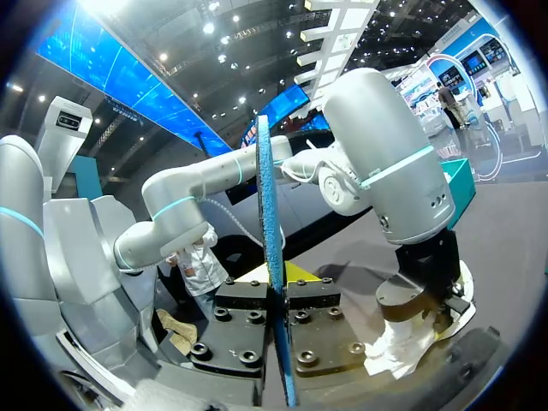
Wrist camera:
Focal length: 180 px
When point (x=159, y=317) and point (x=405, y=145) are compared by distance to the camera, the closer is point (x=405, y=145).
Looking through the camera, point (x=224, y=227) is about 9 ft away.
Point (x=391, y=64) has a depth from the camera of 19 ft.
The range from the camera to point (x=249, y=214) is 9 ft.
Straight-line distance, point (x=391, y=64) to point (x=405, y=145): 34 ft.
